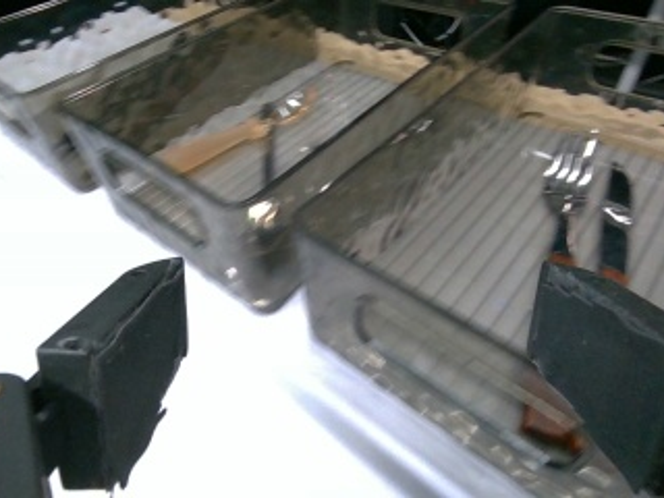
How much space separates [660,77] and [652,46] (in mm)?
20

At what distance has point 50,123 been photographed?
27.2 centimetres

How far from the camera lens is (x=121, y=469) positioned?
0.216ft

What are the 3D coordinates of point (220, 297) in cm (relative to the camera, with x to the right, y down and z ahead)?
(-6.0, 2.6, 24.3)

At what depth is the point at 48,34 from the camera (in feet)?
1.242

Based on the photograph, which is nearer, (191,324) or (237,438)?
(237,438)

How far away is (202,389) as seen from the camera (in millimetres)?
207

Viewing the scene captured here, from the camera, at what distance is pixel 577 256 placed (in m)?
0.249

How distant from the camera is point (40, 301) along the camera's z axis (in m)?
0.248

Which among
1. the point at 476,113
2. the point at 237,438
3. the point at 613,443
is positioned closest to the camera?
the point at 613,443

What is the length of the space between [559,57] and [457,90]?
0.133 metres

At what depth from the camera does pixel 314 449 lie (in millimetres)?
186

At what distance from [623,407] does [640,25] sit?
0.978 feet

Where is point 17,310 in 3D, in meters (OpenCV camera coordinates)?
(-0.177, 0.034, 0.244)

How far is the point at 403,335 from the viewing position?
160 mm

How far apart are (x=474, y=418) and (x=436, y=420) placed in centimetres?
2.5

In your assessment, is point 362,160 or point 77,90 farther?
point 77,90
